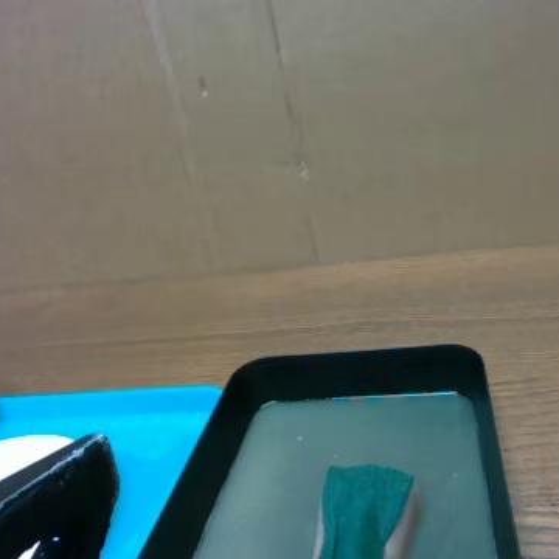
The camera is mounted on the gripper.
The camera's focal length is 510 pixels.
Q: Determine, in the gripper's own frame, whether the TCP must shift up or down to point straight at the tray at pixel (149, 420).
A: Down.
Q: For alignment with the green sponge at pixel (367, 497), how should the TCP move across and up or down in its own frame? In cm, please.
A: Right 0.6cm, then down 15.4cm.
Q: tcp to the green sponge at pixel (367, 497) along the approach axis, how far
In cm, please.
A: 13.0cm.
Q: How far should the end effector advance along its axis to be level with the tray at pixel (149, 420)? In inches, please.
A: 10.0in.
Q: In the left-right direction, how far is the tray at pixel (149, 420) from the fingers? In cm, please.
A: Left 17.0cm.
